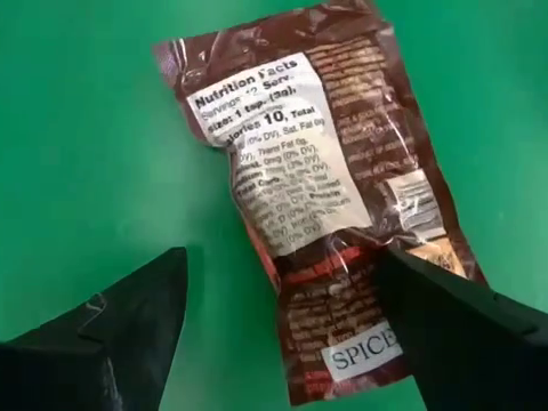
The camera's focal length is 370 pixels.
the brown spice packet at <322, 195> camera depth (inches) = 4.2
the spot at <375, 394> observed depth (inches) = 5.0
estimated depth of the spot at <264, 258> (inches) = 4.3
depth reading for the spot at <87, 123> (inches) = 4.7
